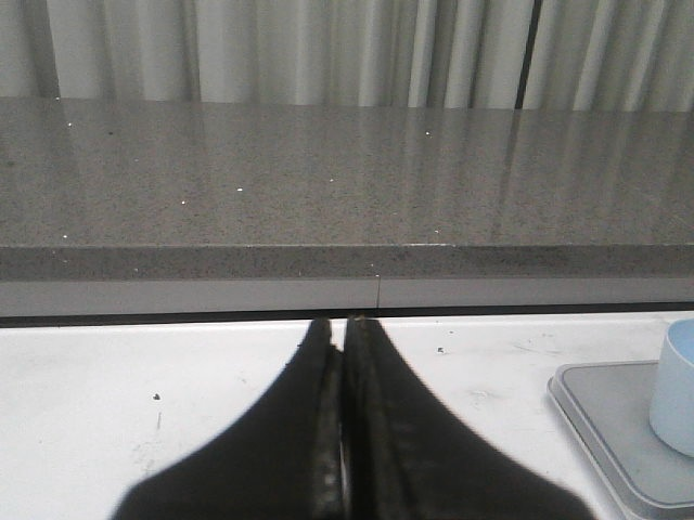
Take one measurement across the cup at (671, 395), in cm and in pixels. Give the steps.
Physical size ~ 9.1 cm
Edge pixels: (671, 324), (671, 446)
Size in the image = 446 - 324 = 122 px
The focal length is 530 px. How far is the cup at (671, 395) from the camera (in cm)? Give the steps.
Distance from the camera = focal length * physical size / size in the image = 530 * 9.1 / 122 = 39.5 cm
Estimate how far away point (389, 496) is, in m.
0.064
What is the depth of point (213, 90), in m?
1.093
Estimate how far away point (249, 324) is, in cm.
58.1
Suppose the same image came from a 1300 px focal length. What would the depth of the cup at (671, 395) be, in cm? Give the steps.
Distance from the camera = focal length * physical size / size in the image = 1300 * 9.1 / 122 = 97.0 cm
